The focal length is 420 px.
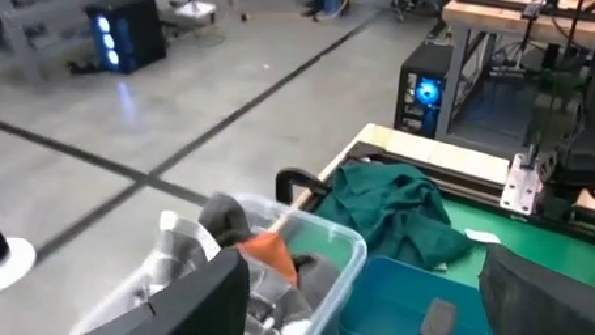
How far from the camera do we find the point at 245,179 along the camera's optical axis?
2.283 meters

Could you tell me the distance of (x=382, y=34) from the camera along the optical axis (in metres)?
4.284

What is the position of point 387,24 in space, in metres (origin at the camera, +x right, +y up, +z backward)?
(0.974, 1.527, -4.573)

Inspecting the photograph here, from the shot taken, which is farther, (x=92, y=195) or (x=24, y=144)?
(x=24, y=144)

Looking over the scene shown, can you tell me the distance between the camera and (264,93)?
3186 millimetres

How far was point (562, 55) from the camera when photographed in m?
2.779

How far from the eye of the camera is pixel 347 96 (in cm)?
311.7

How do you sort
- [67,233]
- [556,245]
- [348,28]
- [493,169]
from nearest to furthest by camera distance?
[556,245], [493,169], [67,233], [348,28]

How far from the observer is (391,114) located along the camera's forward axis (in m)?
2.868

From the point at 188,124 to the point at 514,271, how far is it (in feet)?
9.352

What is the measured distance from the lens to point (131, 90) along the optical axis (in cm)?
326.9

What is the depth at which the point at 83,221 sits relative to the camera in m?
2.041

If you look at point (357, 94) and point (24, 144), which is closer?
point (24, 144)

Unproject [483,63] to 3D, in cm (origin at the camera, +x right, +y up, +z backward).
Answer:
(125.4, 70.0, -281.7)

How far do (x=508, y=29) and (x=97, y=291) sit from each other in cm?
198.8

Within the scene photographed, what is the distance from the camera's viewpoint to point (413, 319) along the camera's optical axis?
0.536 metres

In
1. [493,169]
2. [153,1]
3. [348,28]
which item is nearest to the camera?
[493,169]

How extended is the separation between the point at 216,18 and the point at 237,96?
1.939 metres

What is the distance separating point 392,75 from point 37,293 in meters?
2.788

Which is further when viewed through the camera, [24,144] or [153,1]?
[153,1]

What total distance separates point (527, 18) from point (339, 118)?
135.5cm

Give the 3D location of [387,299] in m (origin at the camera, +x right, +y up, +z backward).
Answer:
(0.125, -0.181, -0.565)

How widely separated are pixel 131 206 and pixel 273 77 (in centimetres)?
171.3
